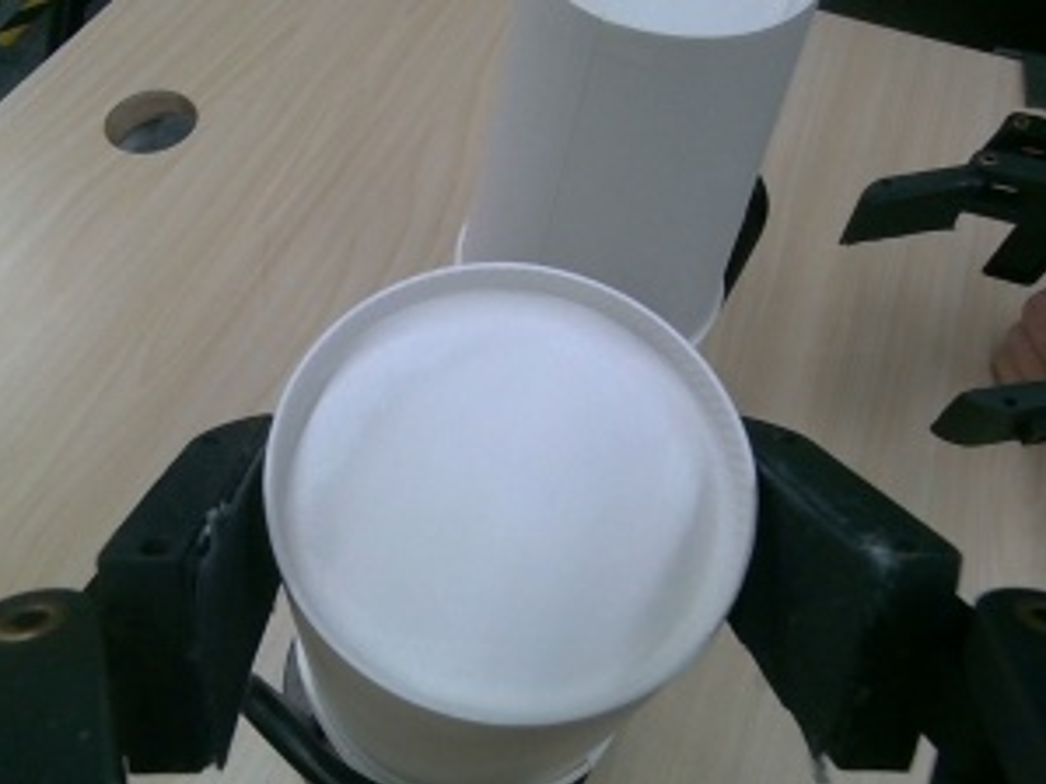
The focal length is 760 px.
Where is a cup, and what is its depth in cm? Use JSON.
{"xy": [509, 463], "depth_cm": 8.4}
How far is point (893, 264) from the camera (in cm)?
35.2
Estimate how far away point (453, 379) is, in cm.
8.9
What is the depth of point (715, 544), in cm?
8.1
